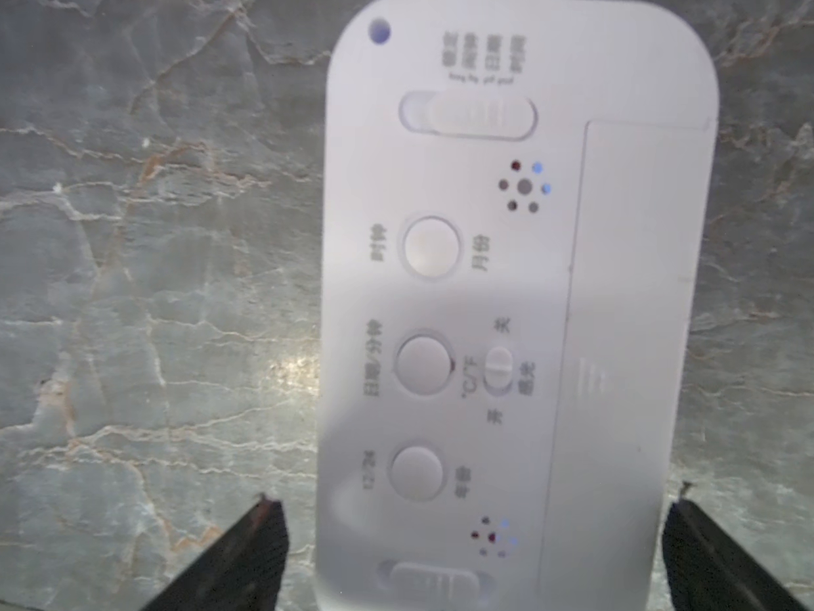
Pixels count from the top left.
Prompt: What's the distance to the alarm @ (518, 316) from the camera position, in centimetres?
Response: Around 9.1 centimetres.

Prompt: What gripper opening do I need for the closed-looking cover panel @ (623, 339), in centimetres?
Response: My estimate is 2.4 centimetres.

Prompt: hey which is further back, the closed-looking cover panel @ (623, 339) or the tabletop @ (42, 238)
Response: It would be the tabletop.

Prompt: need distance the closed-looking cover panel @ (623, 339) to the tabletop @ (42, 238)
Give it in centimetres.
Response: Around 18.3 centimetres, point to point.

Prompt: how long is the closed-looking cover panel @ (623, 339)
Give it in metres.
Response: I'd say 0.095 metres.

